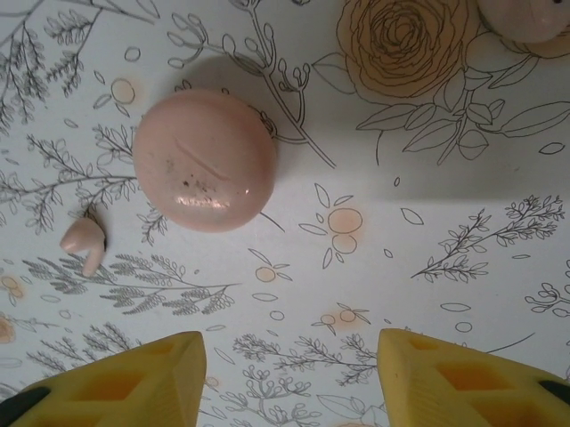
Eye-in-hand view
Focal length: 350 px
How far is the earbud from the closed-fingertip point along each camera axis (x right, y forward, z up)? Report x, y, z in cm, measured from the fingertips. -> -8.7, 5.3, 2.2
